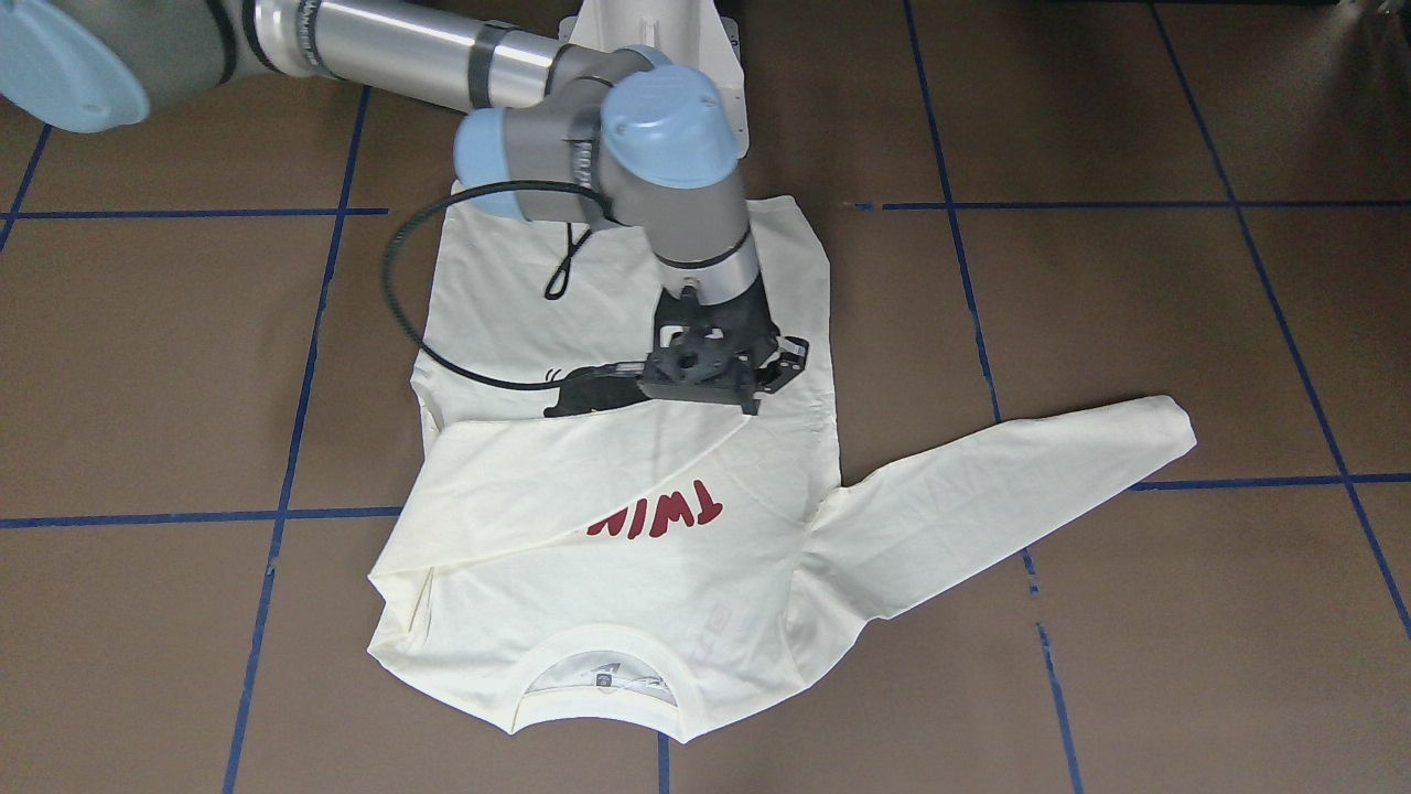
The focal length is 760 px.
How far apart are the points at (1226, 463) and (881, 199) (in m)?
0.524
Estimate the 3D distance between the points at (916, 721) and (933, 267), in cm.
54.6
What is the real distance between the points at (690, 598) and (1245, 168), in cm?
98.3
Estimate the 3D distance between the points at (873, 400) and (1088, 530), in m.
0.274
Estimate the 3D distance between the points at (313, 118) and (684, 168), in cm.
80.8
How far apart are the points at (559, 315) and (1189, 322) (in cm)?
79.3
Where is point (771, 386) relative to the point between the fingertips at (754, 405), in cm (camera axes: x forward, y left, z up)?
-5.5, -1.1, 1.7
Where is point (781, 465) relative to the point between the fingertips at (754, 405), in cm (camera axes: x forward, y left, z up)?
12.1, -3.7, -6.9
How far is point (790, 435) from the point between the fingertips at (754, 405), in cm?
14.6
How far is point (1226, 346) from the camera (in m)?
0.950
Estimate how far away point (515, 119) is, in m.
0.521
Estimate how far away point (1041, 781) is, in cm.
72.7
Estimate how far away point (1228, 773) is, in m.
0.748
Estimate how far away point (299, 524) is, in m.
0.809
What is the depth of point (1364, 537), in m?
0.851
